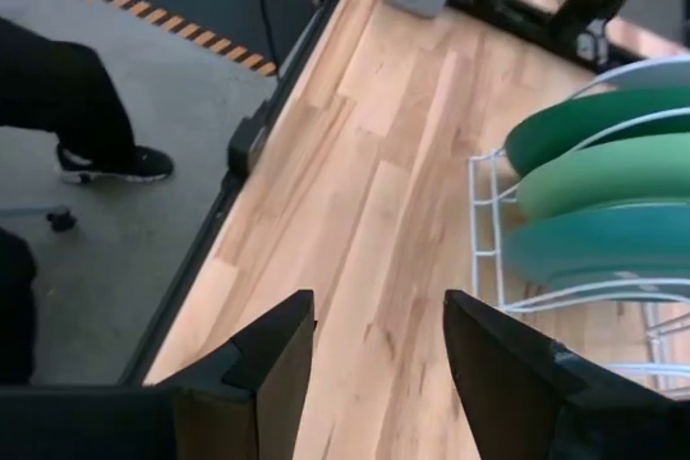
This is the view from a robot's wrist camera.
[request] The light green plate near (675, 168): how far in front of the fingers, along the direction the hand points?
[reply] 23.2 centimetres.
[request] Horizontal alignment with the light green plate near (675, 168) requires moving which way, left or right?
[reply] Right.
